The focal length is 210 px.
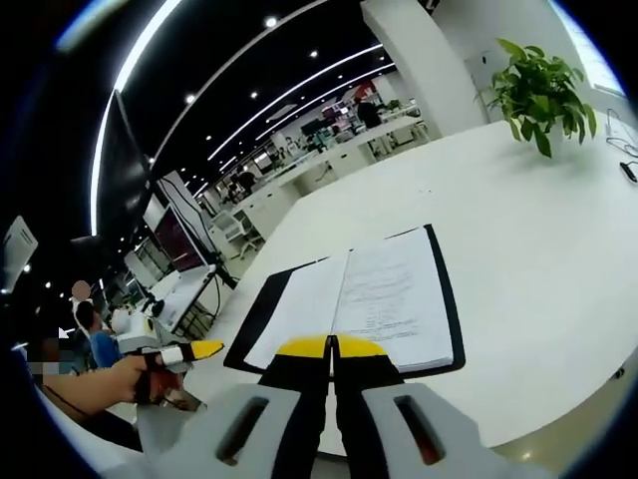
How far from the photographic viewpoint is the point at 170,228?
22.15 inches

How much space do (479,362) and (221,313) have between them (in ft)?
2.289

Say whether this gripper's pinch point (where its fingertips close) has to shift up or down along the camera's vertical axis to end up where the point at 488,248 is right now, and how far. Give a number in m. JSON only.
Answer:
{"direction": "up", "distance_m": 0.054}

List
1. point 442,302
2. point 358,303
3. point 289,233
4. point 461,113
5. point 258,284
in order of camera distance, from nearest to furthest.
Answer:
point 442,302
point 358,303
point 258,284
point 289,233
point 461,113

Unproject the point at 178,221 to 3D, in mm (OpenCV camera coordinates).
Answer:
(-443, -70, 513)

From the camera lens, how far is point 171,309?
1.739 feet

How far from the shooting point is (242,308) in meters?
0.568

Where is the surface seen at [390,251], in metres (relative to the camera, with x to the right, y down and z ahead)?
(0.128, 0.015, 0.416)

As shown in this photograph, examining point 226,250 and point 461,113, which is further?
point 226,250

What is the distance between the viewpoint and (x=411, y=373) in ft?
0.695

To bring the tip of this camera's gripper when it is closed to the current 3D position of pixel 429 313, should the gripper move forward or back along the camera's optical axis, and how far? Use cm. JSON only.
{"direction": "forward", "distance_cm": 13.2}

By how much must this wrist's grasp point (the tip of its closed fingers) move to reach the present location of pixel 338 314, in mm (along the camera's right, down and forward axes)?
(15, 61, 228)

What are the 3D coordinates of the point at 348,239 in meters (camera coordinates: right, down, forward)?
(0.057, -0.014, 0.568)

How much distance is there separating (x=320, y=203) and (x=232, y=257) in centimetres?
312.1

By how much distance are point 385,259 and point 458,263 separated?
0.145m

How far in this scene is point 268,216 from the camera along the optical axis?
2882 millimetres

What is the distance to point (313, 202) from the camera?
1063 millimetres

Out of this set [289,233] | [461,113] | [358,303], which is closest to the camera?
[358,303]

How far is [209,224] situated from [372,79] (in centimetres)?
633.5

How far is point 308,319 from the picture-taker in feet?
1.262

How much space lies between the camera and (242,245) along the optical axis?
11.301ft

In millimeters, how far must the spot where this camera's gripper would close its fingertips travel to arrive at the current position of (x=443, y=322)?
188

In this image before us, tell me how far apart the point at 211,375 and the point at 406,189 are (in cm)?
77.2

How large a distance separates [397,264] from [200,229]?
15.145 feet

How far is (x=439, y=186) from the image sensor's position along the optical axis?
1.760 ft

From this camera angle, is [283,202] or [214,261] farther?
[283,202]

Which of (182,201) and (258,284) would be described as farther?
(182,201)
